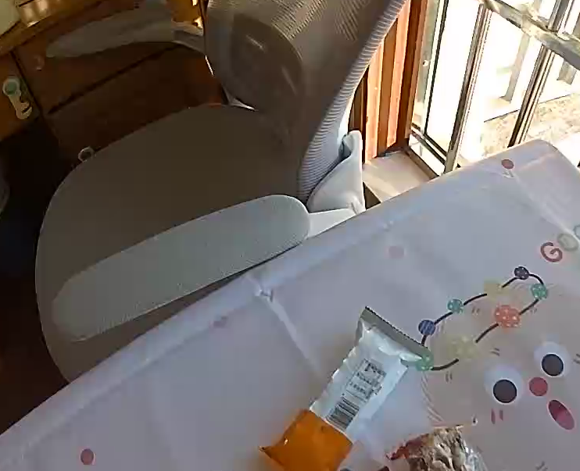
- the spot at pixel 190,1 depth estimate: 80cm.
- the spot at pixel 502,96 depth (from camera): 64cm.
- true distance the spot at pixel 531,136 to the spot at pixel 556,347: 40cm.
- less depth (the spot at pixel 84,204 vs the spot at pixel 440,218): The spot at pixel 440,218.
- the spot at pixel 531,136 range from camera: 62cm.
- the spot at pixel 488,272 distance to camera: 36cm.
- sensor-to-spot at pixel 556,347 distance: 32cm.
